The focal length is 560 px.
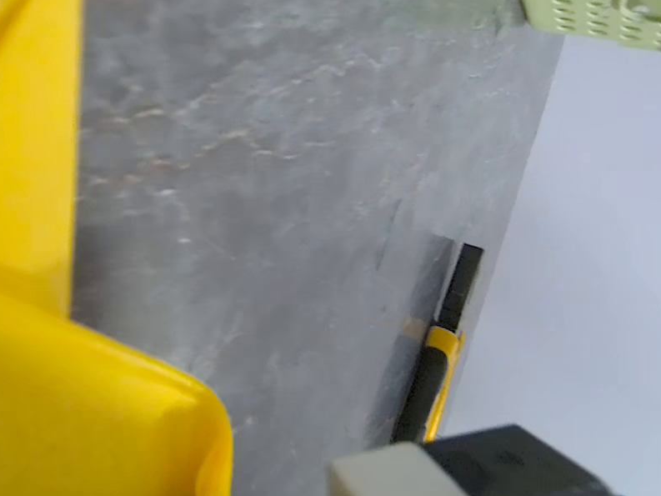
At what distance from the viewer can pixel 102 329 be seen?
102 mm

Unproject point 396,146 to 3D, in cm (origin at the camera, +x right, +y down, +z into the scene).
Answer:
(2.2, -3.6, 22.3)

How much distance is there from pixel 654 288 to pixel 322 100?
0.518 m

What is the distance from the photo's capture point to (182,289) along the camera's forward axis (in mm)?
122

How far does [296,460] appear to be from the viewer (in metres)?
0.225

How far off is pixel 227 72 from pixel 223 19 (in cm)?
1.0

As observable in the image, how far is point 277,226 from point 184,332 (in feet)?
0.136

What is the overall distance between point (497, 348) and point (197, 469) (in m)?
0.577

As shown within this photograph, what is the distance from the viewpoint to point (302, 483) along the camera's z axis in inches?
9.41

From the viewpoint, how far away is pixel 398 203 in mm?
247

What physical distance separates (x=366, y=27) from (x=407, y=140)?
0.069 metres

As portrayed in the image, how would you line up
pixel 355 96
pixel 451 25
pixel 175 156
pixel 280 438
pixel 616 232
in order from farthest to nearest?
pixel 616 232 → pixel 451 25 → pixel 280 438 → pixel 355 96 → pixel 175 156

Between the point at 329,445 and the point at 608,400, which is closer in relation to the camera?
the point at 329,445

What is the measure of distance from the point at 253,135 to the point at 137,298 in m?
0.046

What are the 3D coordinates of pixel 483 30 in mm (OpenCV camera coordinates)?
(68, -97, 290)

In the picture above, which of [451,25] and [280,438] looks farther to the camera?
[451,25]

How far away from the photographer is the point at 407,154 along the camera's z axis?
24.0cm

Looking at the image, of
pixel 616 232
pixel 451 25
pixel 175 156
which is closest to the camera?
pixel 175 156

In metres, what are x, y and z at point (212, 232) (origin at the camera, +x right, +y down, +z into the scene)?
(-0.028, -0.003, 0.127)

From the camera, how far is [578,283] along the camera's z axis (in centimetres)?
60.7

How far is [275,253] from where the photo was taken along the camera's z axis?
159 mm

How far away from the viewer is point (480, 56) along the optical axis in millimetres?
300

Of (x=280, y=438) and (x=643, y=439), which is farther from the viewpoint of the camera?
(x=643, y=439)
